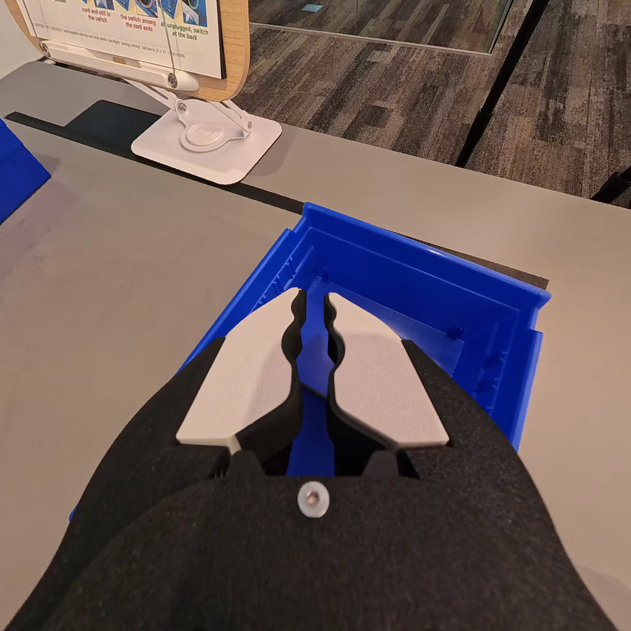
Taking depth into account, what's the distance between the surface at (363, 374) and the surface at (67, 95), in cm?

83.0

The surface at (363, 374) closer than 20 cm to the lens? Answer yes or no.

yes

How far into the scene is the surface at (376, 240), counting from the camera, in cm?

23.9

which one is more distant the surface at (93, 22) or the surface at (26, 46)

surface at (26, 46)

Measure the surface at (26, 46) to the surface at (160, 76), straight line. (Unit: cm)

320.0

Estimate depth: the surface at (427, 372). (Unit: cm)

8.1

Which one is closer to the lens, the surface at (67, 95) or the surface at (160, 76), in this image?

surface at (160, 76)

